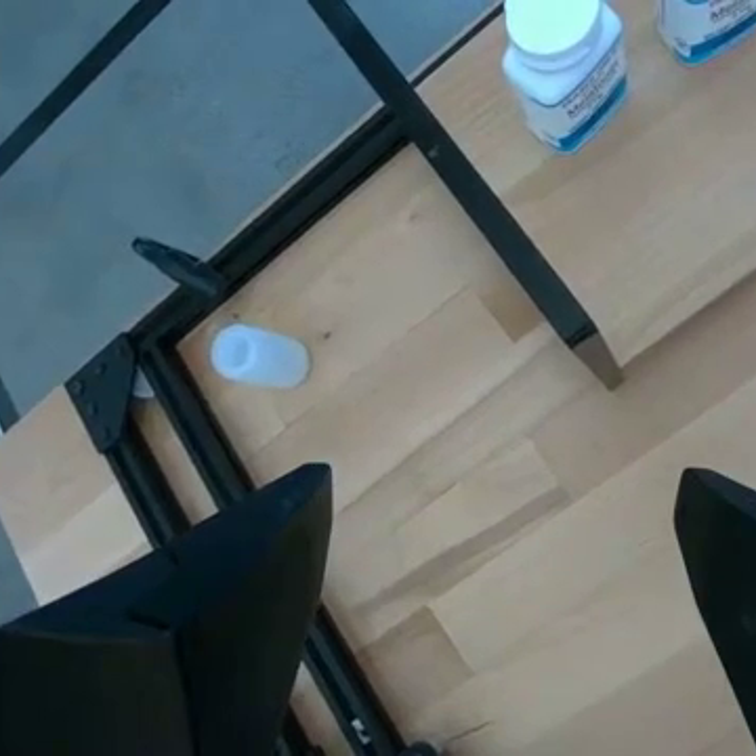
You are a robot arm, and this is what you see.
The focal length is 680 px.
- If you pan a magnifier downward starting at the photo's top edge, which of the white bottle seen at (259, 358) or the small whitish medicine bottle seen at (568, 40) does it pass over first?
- The small whitish medicine bottle
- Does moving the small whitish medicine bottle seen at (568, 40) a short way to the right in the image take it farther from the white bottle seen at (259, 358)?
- Yes
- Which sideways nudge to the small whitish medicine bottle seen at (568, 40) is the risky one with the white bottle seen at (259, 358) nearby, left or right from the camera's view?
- Left
